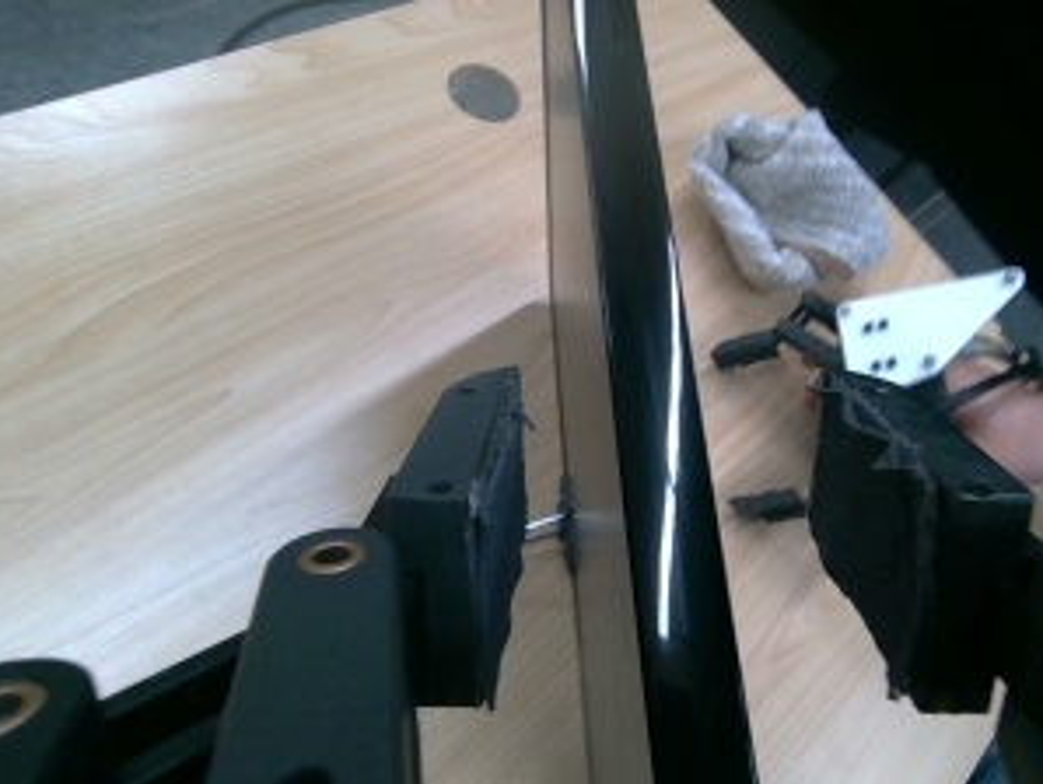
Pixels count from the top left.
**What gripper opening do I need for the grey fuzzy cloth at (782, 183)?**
9 cm

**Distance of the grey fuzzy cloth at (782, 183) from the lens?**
48 cm

